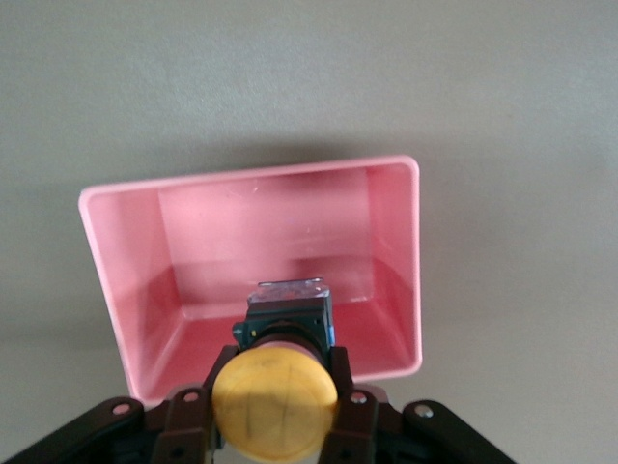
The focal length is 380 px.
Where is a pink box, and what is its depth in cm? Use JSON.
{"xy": [183, 246], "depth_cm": 23.1}
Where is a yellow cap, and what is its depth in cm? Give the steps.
Position in the image: (273, 393)
Edges: (213, 405), (335, 405)
Apparent size = 335 - 213 = 122 px
Real size ~ 3.7 cm
Distance from the camera = focal length * real size / apparent size = 380 * 3.7 / 122 = 11.5 cm
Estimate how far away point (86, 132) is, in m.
0.212
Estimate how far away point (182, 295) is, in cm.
24.0
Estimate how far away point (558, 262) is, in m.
0.255
